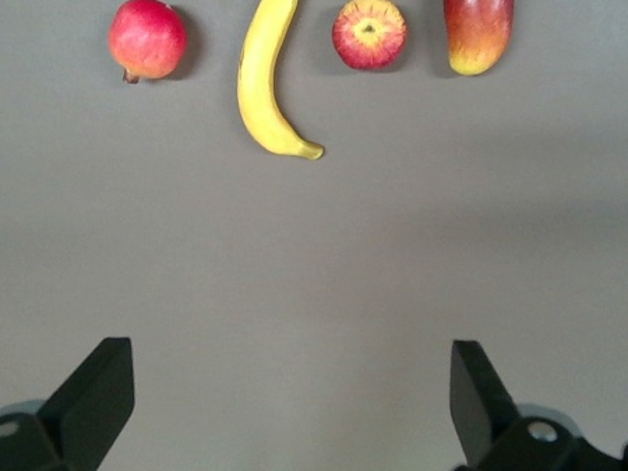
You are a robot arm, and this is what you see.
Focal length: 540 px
Question: In a straight line, how far is the apple near (x=369, y=25) from the fingertips?
Answer: Approximately 400 mm

Question: What depth would a depth sensor at the camera report for the banana?
Answer: Approximately 564 mm

Question: Can you see if the banana is left of the fingertips?
Answer: Yes

